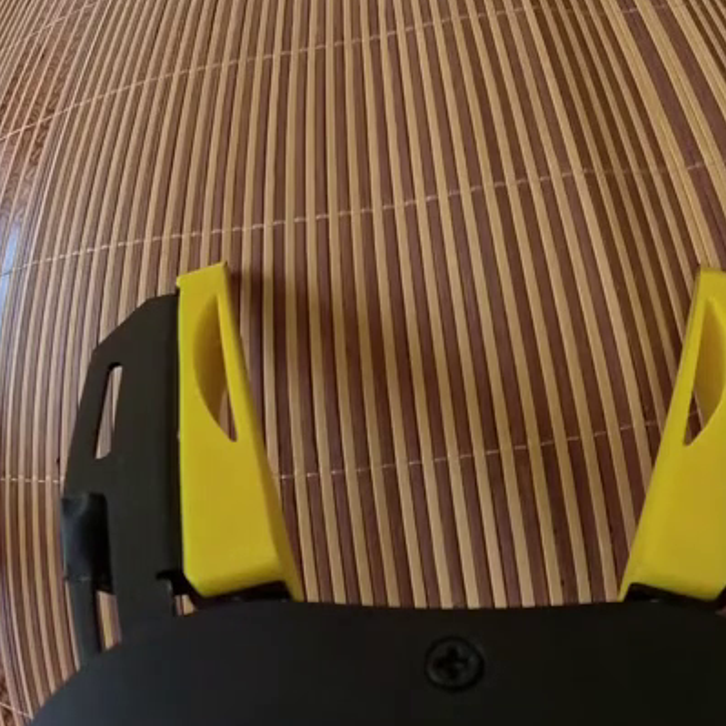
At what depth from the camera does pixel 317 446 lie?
0.599 feet

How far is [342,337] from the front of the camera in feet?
0.62

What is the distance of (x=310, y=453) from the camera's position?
0.600 ft

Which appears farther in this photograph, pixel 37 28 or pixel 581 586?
pixel 37 28

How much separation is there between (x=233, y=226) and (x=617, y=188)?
15.9 centimetres

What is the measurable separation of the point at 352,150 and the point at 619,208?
0.12 metres

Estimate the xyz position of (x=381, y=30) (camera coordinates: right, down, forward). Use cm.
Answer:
(0.4, -16.1, 21.7)

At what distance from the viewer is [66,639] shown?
18.7 centimetres

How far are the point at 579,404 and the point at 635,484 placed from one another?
35mm

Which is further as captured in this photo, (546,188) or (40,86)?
(40,86)

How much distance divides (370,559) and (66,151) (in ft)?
0.82

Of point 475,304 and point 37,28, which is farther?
point 37,28

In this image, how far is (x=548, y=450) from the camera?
0.17m

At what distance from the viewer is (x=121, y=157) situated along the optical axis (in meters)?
0.23

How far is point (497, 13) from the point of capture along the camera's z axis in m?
0.21

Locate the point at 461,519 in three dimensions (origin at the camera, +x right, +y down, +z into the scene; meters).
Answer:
(0.031, 0.053, 0.168)

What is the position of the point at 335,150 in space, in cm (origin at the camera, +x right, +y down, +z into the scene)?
(-1.4, -8.9, 20.6)

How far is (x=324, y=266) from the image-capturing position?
196 mm

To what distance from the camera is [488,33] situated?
0.20m

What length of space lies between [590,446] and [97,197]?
0.24 meters

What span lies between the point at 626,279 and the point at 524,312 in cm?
4.2
